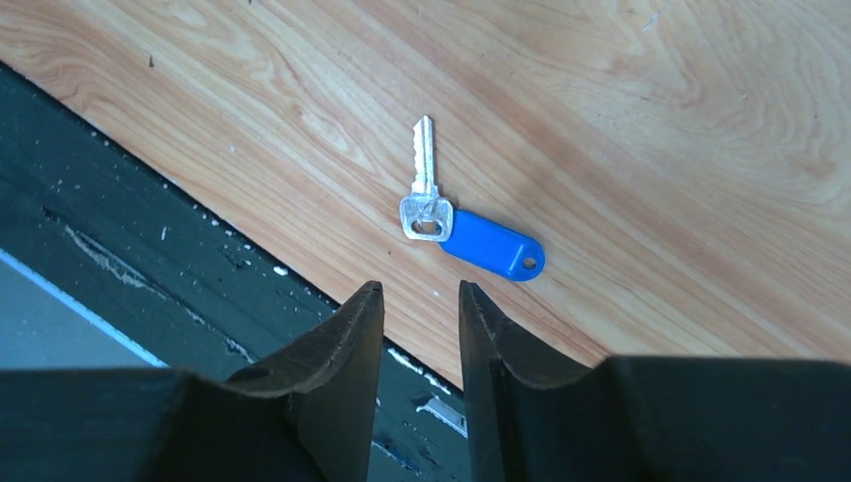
To fit around the blue-headed key, the fingers should spread 0.8in.
The overall length of the blue-headed key works out to 1.6in.
Looking through the camera, the blue-headed key is about 7.2in away.
